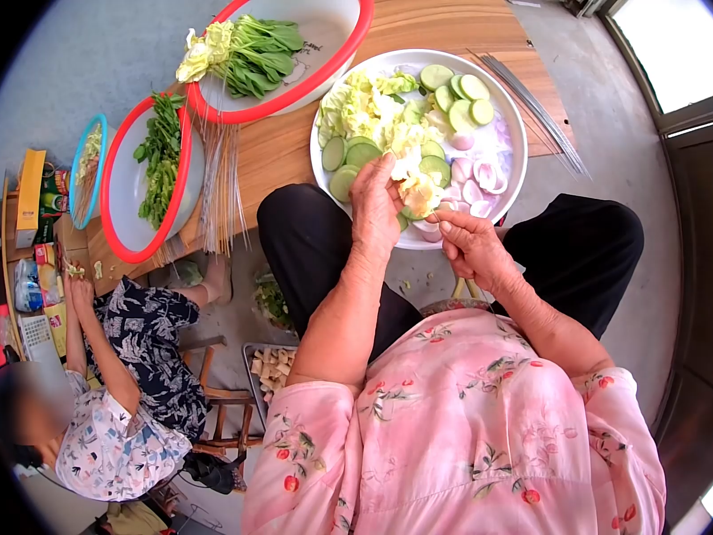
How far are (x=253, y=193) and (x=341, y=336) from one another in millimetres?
343

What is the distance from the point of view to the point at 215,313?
93.7cm

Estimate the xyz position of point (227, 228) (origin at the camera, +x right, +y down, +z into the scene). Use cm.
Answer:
(-26.3, -7.9, 51.2)

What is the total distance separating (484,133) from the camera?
0.381 meters

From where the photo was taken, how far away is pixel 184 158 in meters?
0.392

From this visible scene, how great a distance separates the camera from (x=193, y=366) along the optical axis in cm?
98.2

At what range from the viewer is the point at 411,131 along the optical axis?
0.383 meters

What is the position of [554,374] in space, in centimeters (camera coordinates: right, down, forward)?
(19.3, 10.7, 20.3)

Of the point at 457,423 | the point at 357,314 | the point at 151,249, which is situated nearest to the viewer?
the point at 457,423

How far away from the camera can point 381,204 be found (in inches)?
12.54

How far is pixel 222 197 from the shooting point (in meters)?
0.507

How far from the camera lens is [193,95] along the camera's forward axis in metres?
0.361

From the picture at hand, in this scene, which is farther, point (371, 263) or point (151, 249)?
point (151, 249)

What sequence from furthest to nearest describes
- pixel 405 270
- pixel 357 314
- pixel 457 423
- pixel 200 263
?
1. pixel 200 263
2. pixel 405 270
3. pixel 357 314
4. pixel 457 423

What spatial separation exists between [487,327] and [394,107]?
0.372 metres

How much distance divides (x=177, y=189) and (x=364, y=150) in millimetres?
338

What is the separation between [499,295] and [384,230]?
0.552 feet

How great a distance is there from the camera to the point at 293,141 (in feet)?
1.506

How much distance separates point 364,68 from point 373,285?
0.365m

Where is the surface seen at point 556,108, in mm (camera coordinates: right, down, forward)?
(360, -296, 337)

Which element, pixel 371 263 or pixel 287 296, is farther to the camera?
pixel 287 296

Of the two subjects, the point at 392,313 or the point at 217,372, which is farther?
the point at 217,372

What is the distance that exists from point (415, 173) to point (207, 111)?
0.367m
